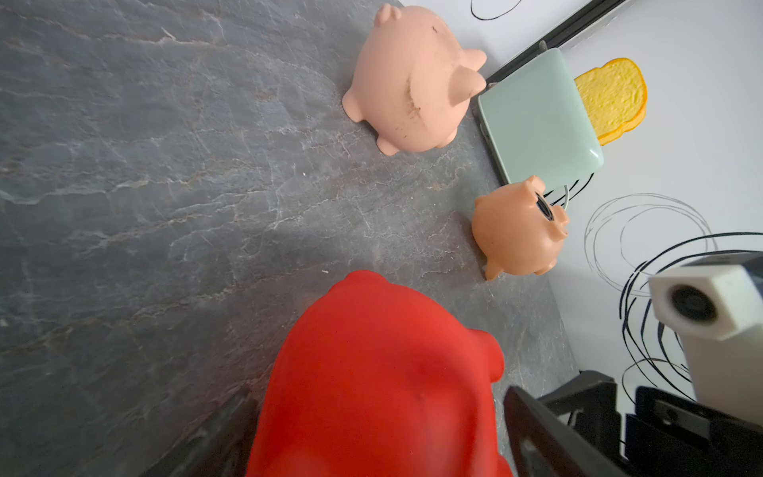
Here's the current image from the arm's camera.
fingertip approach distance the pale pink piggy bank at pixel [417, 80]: 18.7 cm.
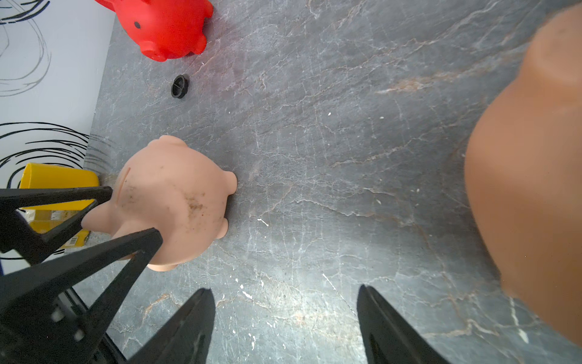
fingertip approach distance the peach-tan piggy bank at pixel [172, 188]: 9.1 cm.
